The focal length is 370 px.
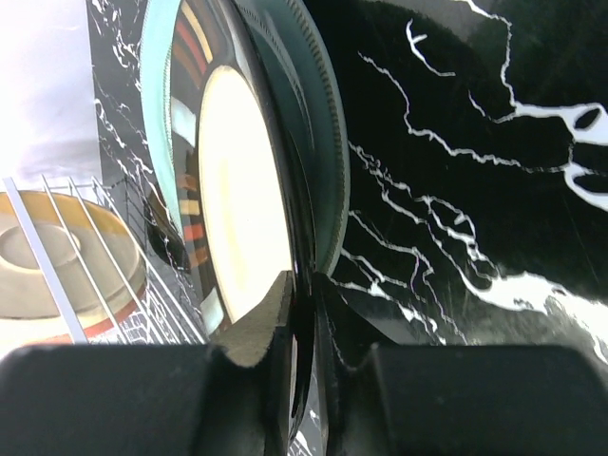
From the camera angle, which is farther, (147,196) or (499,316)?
(147,196)

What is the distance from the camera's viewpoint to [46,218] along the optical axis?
40.6 cm

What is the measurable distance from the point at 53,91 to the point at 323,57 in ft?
1.37

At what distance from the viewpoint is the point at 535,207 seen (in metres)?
0.13

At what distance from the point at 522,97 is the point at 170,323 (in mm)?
484

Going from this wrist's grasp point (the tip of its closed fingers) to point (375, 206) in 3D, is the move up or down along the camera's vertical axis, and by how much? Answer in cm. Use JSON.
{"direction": "up", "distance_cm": 3.2}

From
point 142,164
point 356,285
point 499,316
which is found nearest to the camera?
point 499,316

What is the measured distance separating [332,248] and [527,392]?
0.15 meters

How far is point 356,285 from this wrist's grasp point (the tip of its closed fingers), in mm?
63

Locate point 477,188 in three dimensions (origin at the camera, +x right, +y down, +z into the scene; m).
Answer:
(0.064, -0.016, 0.139)

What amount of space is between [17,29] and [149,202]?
0.21 meters

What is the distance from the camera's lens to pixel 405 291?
0.18 m

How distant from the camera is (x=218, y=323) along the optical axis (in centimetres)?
26.9

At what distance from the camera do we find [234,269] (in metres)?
0.26

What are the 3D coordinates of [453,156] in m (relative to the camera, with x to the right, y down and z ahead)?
(0.056, -0.029, 0.142)

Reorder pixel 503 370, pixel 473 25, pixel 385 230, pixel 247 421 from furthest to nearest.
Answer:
1. pixel 385 230
2. pixel 473 25
3. pixel 247 421
4. pixel 503 370

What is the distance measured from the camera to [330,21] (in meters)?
0.17

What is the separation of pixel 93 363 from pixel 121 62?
1.338 feet

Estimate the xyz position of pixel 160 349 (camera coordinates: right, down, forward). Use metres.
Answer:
(-0.014, 0.011, 0.034)

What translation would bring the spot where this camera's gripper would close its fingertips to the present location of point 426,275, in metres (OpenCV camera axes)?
(0.055, 0.001, 0.019)

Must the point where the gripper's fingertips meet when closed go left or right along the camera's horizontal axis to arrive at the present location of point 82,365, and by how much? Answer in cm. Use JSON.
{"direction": "left", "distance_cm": 1.8}

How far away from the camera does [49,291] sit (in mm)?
341

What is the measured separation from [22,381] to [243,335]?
5.4 centimetres

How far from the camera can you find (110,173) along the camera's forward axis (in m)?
0.50

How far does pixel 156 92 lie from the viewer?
26.2cm

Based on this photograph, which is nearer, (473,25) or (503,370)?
(503,370)

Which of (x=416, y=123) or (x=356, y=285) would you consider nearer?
(x=416, y=123)
